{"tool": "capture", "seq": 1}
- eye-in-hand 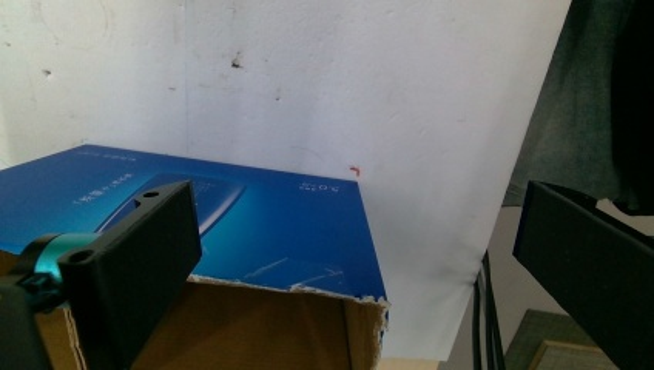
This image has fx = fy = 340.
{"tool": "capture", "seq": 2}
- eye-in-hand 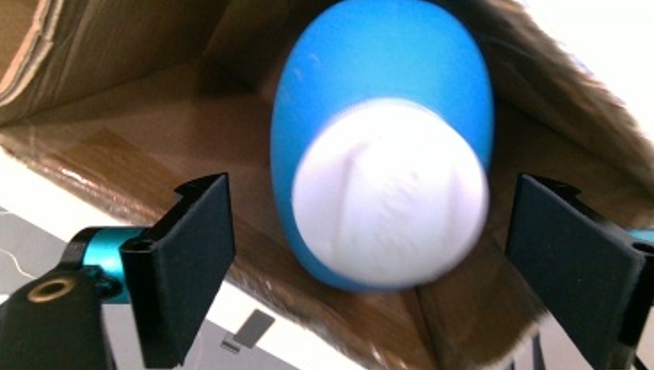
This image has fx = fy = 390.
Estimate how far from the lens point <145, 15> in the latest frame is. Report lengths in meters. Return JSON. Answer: {"value_m": 0.131}
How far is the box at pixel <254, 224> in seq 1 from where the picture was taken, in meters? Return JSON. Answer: {"value_m": 0.203}
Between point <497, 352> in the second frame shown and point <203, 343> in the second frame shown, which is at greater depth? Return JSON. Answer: {"value": "point <203, 343> in the second frame shown"}
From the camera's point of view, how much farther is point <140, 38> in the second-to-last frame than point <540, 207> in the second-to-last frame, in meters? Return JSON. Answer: {"value_m": 0.174}
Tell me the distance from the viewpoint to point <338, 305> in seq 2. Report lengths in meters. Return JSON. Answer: {"value_m": 0.128}
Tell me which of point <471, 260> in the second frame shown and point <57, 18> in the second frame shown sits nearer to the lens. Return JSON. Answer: {"value": "point <57, 18> in the second frame shown"}
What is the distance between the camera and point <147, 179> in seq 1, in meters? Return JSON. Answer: {"value_m": 0.239}
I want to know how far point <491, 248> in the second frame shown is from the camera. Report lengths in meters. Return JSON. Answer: {"value_m": 0.145}
